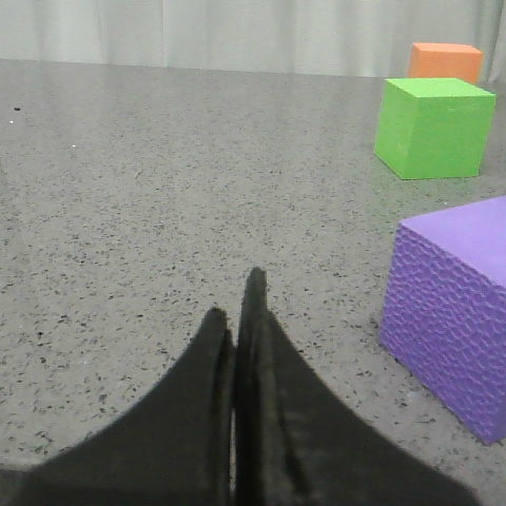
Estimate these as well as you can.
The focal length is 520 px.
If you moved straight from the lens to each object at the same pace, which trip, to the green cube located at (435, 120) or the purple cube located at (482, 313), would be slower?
The green cube
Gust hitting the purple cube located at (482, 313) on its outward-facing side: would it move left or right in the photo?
Left
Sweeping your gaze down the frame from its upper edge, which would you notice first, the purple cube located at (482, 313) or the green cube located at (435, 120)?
The green cube
